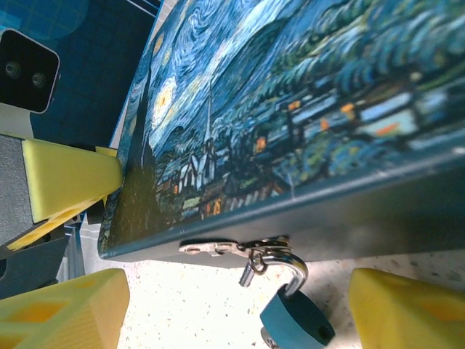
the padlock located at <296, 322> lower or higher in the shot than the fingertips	Lower.
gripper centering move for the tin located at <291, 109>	Right 0.9 cm and up 6.0 cm.
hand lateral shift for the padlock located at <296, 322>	Right 2.1 cm.
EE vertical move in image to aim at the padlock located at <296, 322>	Down.
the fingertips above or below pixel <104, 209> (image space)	Below.
